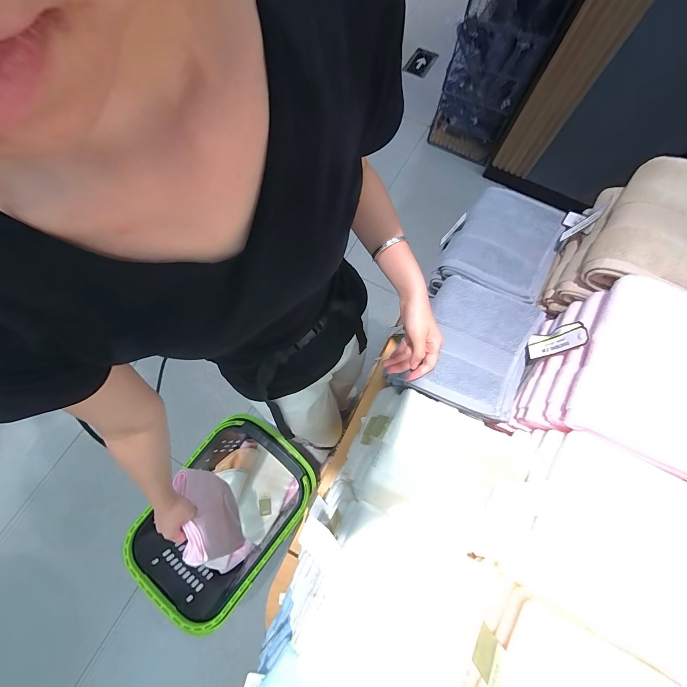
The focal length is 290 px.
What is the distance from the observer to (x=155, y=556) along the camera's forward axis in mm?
894

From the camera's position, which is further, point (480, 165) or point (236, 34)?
point (480, 165)

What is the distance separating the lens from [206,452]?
929mm

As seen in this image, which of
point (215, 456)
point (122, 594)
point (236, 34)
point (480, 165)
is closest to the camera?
point (236, 34)

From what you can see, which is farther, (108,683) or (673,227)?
(108,683)

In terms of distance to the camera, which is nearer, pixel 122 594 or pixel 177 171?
pixel 177 171

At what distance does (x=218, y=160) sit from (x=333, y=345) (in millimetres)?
338

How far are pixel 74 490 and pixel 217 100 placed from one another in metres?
1.770

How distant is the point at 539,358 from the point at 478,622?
357 millimetres

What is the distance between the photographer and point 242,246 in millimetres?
223

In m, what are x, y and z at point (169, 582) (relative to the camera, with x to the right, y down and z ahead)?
(-0.511, 0.703, 0.862)

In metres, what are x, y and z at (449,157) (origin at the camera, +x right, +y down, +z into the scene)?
(0.710, -1.248, 1.968)

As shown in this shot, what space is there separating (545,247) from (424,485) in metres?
0.468

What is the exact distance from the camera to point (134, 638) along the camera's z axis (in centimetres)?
114.1

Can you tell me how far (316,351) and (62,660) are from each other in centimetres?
159.6

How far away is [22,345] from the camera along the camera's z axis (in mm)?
184

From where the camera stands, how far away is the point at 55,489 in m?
1.263

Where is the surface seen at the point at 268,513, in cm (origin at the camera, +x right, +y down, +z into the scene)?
(-26.7, 60.5, 104.4)

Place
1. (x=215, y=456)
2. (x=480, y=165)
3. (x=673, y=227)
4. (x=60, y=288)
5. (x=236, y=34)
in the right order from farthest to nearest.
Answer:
(x=480, y=165) > (x=215, y=456) > (x=673, y=227) > (x=60, y=288) > (x=236, y=34)

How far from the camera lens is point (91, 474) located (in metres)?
1.347

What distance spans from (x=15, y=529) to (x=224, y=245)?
5.961ft

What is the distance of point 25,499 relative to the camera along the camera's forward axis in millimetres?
1250

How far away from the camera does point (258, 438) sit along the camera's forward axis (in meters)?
0.918
